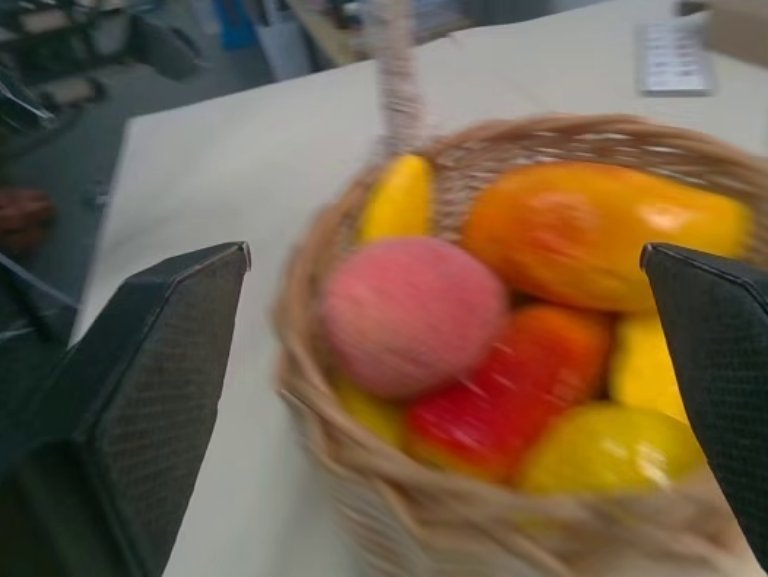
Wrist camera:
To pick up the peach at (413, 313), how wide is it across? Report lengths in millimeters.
64 millimeters.
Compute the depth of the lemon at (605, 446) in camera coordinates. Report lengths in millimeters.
171 millimeters.
